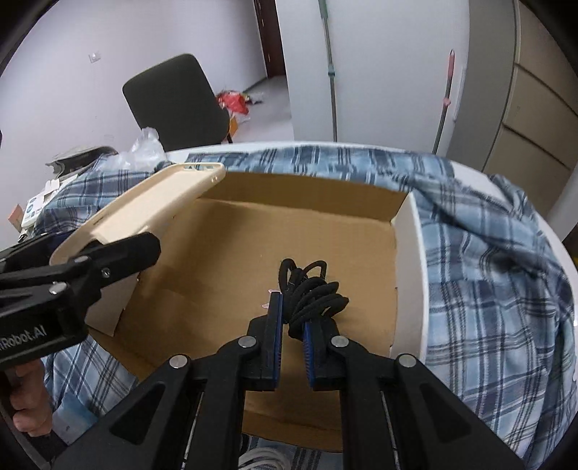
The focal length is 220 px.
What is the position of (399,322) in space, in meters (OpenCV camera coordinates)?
(0.078, 0.057, 0.135)

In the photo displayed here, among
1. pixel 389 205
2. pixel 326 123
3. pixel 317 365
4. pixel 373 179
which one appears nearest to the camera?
pixel 317 365

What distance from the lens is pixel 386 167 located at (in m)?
0.243

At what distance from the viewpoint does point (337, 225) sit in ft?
0.641

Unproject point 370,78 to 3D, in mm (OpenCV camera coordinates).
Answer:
(413, -813, 836)

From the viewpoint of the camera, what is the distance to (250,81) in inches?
107.95

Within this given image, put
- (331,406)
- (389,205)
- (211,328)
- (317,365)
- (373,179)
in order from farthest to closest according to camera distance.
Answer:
(373,179), (389,205), (211,328), (331,406), (317,365)

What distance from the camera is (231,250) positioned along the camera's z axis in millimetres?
193

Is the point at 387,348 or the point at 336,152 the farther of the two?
the point at 336,152

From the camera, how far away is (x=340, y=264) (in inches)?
6.83

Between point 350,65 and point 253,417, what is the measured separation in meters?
1.253

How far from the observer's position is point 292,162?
263mm

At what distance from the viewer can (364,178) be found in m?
0.208

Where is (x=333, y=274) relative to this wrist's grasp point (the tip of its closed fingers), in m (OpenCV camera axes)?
(0.034, -0.011, 0.040)

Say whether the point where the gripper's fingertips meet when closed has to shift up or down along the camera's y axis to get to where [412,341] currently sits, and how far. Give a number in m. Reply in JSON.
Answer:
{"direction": "down", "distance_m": 0.021}

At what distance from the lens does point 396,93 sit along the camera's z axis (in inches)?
33.17

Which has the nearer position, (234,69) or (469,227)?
(469,227)

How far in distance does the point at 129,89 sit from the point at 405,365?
1083mm

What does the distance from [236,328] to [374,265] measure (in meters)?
0.118

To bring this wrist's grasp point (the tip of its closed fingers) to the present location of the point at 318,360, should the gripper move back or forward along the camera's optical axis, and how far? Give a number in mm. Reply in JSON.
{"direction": "back", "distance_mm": 59}

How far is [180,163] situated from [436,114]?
4.104 feet

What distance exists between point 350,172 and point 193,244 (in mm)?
174

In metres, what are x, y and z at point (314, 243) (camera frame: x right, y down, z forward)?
(0.023, 0.001, 0.188)

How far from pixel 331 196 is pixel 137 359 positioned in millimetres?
216

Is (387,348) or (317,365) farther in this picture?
(387,348)

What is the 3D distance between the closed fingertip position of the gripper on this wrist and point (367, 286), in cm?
6.7

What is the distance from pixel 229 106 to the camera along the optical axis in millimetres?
1912
